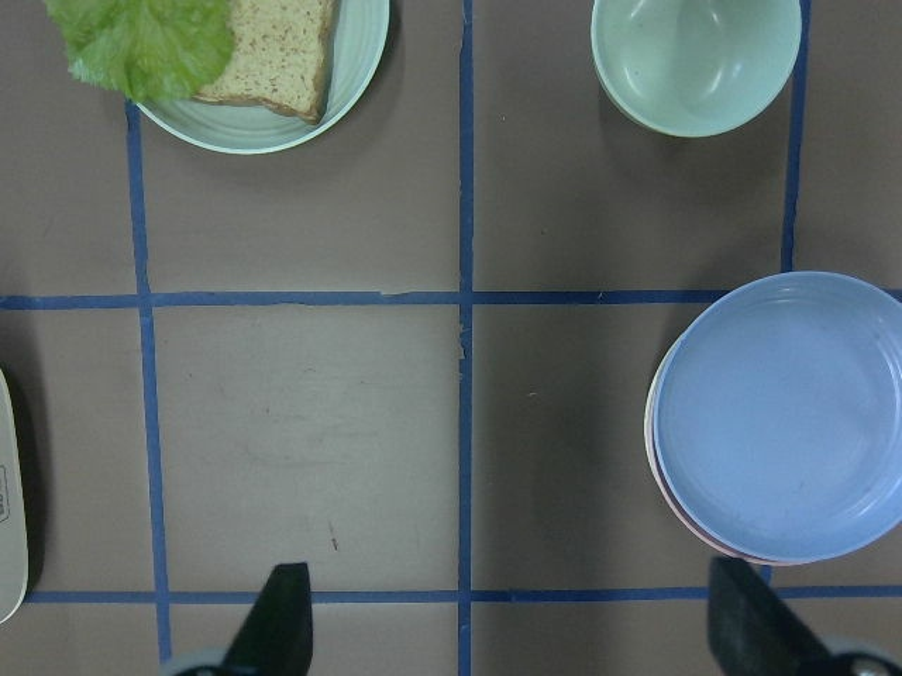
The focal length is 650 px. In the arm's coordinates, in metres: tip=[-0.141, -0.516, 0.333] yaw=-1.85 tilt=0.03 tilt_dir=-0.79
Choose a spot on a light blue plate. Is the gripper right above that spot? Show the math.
Light blue plate: at (778, 404)
Going straight down, the gripper lands at: (467, 378)
Gap right in the picture ≈ 0.236 m
Gap up in the picture ≈ -0.025 m
Picture right, in the arm's axes = (cos(yaw), sin(yaw)) = (cos(-1.85), sin(-1.85)) = (-0.276, -0.961)
Picture up, in the arm's axes = (-sin(yaw), cos(yaw)) = (0.961, -0.276)
Move = gap right · picture right + gap up · picture up = 0.236 · (-0.276, -0.961) + (-0.025) · (0.961, -0.276) = (-0.089, -0.220) m
New position = tip + move = (-0.141, -0.516) + (-0.089, -0.220) = (-0.230, -0.736) m
Length of the move = √((-0.089)² + (-0.220)²) = 0.237 m
Lined up (within 0.02 m)? 0.237 ≥ 0.02, so no
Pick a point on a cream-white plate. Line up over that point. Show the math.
Cream-white plate: at (240, 130)
Going straight down, the gripper lands at: (467, 378)
Gap right in the picture ≈ -0.158 m
Gap up in the picture ≈ 0.186 m
Picture right, in the arm's axes = (cos(yaw), sin(yaw)) = (cos(-1.85), sin(-1.85)) = (-0.276, -0.961)
Picture up, in the arm's axes = (-sin(yaw), cos(yaw)) = (0.961, -0.276)
Move = gap right · picture right + gap up · picture up = -0.158 · (-0.276, -0.961) + 0.186 · (0.961, -0.276) = (0.222, 0.101) m
New position = tip + move = (-0.141, -0.516) + (0.222, 0.101) = (0.081, -0.415) m
Length of the move = √(0.222² + 0.101²) = 0.244 m
Lined up already (within 0.02 m)? 0.244 ≥ 0.02, so no
